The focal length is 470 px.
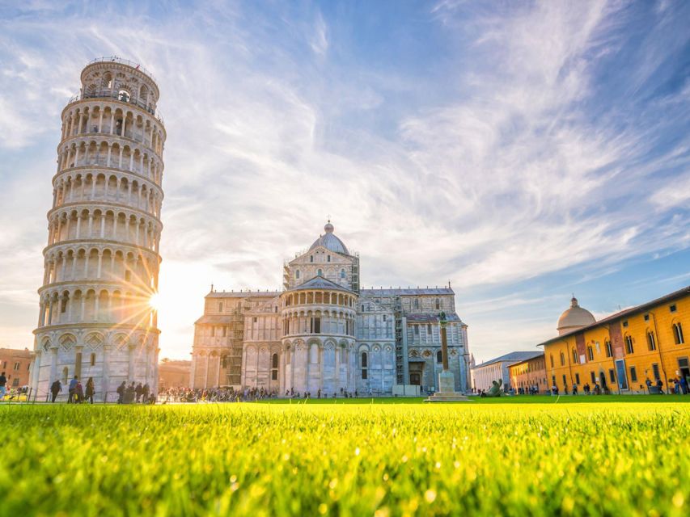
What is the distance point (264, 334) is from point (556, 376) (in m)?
35.8

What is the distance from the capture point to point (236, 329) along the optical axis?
63188mm

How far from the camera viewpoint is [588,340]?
153ft

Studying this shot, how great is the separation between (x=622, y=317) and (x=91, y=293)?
4185 cm

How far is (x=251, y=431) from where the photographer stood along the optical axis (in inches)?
172

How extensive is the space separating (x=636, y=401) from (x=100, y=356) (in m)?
32.4

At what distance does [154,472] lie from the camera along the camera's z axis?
213 centimetres

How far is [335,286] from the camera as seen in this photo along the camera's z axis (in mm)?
52469

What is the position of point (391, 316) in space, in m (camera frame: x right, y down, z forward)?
(5.90, 7.27, 58.78)

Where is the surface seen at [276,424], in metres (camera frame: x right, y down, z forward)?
(-0.80, 1.93, 5.42)

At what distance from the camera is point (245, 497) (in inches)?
62.7

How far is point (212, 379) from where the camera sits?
6291cm

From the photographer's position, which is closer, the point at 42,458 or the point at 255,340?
the point at 42,458

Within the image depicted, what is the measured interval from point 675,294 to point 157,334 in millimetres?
37665

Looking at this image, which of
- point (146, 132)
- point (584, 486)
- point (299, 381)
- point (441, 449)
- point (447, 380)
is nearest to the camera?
point (584, 486)

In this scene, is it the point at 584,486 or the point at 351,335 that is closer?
the point at 584,486

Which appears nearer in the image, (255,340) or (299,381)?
(299,381)

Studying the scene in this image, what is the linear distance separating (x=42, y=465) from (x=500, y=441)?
9.64ft

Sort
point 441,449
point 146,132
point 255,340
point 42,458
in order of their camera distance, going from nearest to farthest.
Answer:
point 42,458 < point 441,449 < point 146,132 < point 255,340

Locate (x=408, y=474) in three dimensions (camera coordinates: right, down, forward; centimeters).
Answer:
(32, 107, 231)

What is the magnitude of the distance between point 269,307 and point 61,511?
6015cm

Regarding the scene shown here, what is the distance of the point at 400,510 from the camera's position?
1646mm

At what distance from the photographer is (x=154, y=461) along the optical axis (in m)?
2.42
